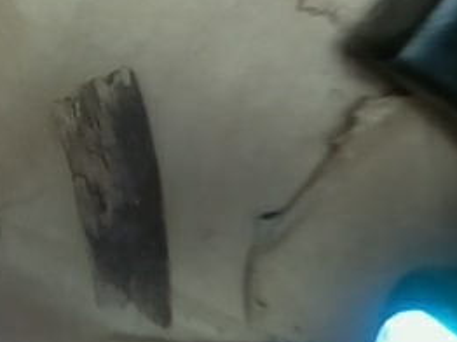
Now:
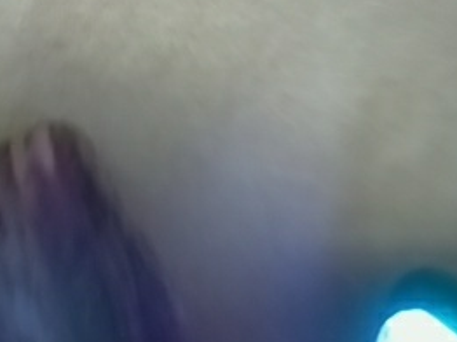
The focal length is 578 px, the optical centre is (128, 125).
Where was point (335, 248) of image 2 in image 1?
[220, 149]
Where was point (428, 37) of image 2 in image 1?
[278, 46]
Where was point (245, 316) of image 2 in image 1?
[172, 180]
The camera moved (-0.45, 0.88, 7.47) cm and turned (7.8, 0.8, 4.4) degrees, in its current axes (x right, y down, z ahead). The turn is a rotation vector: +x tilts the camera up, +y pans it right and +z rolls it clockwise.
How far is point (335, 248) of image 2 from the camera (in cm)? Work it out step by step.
Match in image 1: (220, 149)
Lens distortion: small
Corrected for the turn = (220, 149) rotated by (-7.8, -0.8, -4.4) degrees = (218, 222)
Parallax in x = 218 - 335 = -117 px
Pixels from centre = 218 - 128 = 90 px
Depth = (focal length * move right - pixels from centre * move ahead) / parallax = (578 * (-0.45) - 90 * 7.47) / (-117) = (-260.1 - 672.3) / (-117) = -932.4 / (-117) = 8.0 cm
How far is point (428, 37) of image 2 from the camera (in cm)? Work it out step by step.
Match in image 1: (278, 46)
Lens distortion: too large to triangulate
Estimated depth ~ 7.5 cm
